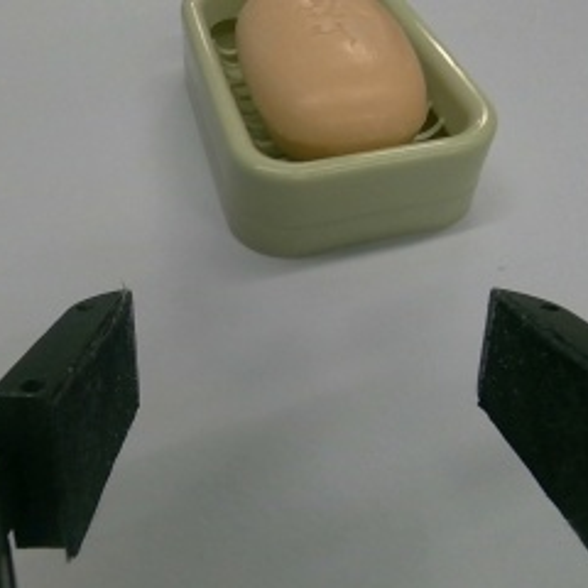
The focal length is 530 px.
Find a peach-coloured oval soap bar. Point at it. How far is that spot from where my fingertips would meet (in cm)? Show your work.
Where the fingertips would meet: pixel (297, 329), depth ≈ 11.4 cm
Peach-coloured oval soap bar: pixel (331, 72), depth ≈ 16.1 cm
Forward = object depth − fingertip depth = 16.1 − 11.4 = 4.7 cm
Right of the fingertips ≈ 1.4 cm
Down from the fingertips ≈ -7.5 cm
Straight-line distance = √(forward² + right² + down²) = √(4.7² + 1.4² + (-7.5)²) = 9.0 cm
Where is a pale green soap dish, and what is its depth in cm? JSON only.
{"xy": [354, 204], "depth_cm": 16.0}
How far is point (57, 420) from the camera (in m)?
0.067
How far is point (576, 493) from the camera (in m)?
0.075
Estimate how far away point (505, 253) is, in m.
0.171
